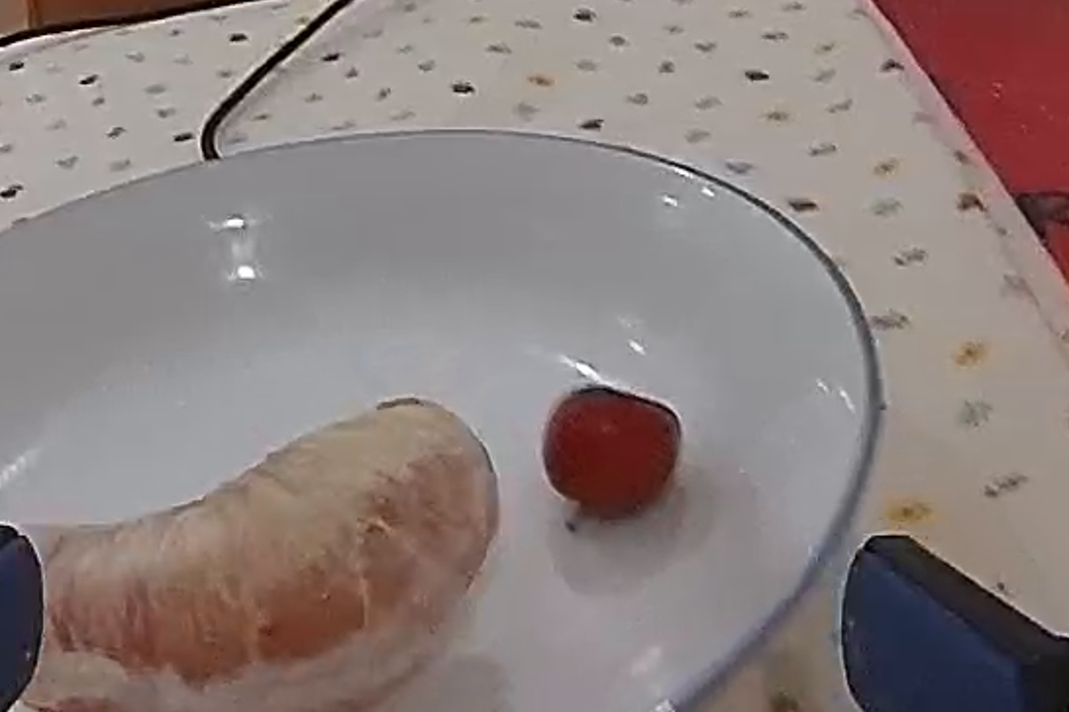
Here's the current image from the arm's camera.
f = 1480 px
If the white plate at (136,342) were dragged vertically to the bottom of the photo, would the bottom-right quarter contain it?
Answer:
no
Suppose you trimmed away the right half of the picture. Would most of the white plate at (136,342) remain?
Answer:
yes
